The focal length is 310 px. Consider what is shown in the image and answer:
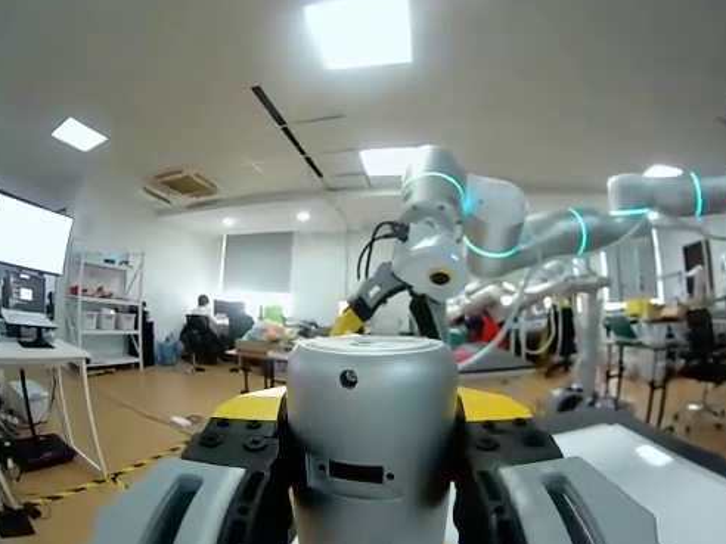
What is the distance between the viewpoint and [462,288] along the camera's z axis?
1.128 feet

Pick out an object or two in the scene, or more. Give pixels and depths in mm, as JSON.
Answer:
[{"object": "probe", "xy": [371, 432], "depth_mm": 72}]

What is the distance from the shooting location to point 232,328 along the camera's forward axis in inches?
195.15

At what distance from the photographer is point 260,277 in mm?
5057

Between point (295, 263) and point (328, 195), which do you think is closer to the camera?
point (328, 195)

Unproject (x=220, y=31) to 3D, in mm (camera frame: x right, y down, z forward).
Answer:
(-897, -1445, 1334)

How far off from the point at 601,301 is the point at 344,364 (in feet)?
8.042

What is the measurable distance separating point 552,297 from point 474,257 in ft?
4.003

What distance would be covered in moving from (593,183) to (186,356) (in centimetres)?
696.0

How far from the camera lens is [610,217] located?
0.498m

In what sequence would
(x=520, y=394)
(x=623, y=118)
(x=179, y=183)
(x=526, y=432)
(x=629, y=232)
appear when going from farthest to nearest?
(x=179, y=183)
(x=520, y=394)
(x=623, y=118)
(x=629, y=232)
(x=526, y=432)

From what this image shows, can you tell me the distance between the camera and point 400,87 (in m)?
2.050

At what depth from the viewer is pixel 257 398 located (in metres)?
0.092

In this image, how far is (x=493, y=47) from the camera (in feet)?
4.993

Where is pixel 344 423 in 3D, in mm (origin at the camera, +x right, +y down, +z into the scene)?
(-5, 39, 74)

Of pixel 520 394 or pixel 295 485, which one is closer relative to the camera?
pixel 295 485

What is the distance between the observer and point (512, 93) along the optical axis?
1.968m

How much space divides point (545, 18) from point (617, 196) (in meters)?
1.582
